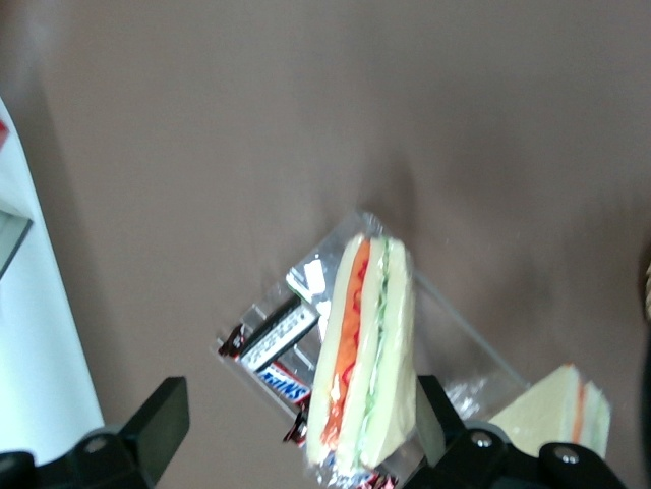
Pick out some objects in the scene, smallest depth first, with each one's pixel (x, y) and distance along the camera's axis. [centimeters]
1. wrapped sandwich: [361, 411], 22.8 cm
2. wrapped sandwich: [561, 406], 27.4 cm
3. snickers chocolate bar: [290, 323], 32.7 cm
4. clear plastic bag: [275, 347], 33.1 cm

